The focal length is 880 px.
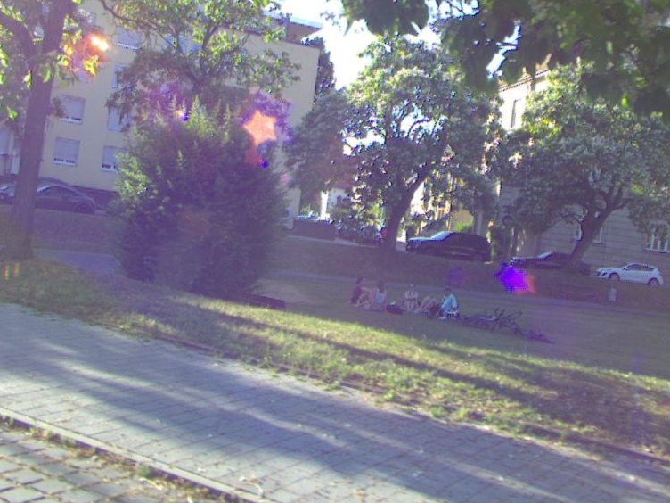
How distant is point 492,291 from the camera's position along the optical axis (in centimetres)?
3964

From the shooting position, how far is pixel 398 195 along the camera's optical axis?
4515 cm

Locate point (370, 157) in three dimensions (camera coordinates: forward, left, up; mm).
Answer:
(37331, -1533, 3865)

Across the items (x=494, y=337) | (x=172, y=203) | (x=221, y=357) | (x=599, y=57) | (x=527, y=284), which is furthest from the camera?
(x=527, y=284)

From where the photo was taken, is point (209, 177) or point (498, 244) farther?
point (498, 244)

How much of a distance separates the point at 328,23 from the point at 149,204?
7741 mm

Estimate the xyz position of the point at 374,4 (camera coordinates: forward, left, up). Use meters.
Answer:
(5.84, -0.27, 1.60)

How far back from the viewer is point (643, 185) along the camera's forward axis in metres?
39.2

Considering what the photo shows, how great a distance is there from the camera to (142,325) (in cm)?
869

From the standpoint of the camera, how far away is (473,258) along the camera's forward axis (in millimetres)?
49441

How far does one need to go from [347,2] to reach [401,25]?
74cm

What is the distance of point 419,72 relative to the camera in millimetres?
35587

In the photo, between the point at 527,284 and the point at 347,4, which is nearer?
the point at 347,4

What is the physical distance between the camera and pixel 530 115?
4326 cm

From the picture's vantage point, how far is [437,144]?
129ft

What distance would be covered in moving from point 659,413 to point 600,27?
10.7 feet

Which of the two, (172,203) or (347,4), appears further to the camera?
(172,203)

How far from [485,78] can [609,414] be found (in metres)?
2.88

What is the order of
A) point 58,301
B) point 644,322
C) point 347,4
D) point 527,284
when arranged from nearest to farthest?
1. point 347,4
2. point 58,301
3. point 644,322
4. point 527,284

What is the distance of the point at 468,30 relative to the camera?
6.97 metres

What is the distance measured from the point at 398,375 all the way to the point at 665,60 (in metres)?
3.27

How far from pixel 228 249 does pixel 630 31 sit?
8114 millimetres

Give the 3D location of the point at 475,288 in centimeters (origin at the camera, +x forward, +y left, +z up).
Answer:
(3952, -634, -158)
